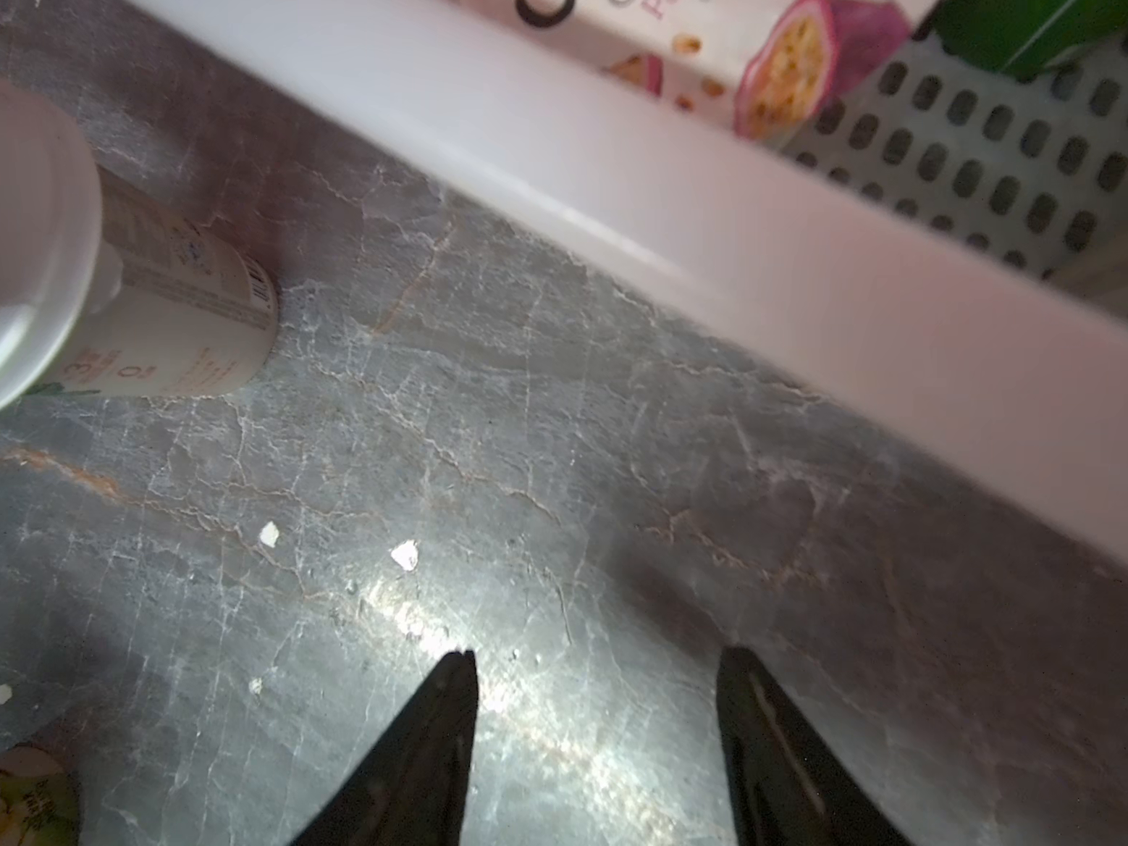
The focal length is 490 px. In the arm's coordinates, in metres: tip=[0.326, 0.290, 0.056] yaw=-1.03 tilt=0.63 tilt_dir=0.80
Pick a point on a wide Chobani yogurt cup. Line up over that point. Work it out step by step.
Wide Chobani yogurt cup: at (114, 300)
Where the gripper would land: (621, 618)
Offset right in the image ≈ -0.110 m
Offset up in the image ≈ 0.073 m
Image right, in the arm's axes = (cos(yaw), sin(yaw)) = (cos(-1.03), sin(-1.03)) = (0.515, -0.857)
Image up, in the arm's axes = (-sin(yaw), cos(yaw)) = (0.857, 0.515)
Move = offset right × image right + offset up × image up = -0.110 × (0.515, -0.857) + 0.073 × (0.857, 0.515) = (0.006, 0.132) m
Target = tip + move = (0.326, 0.290) + (0.006, 0.132) = (0.332, 0.422) m
Distance to move = √(0.006² + 0.132²) = 0.132 m
Lined up before the move (within 0.02 m)? 0.132 ≥ 0.02, so no
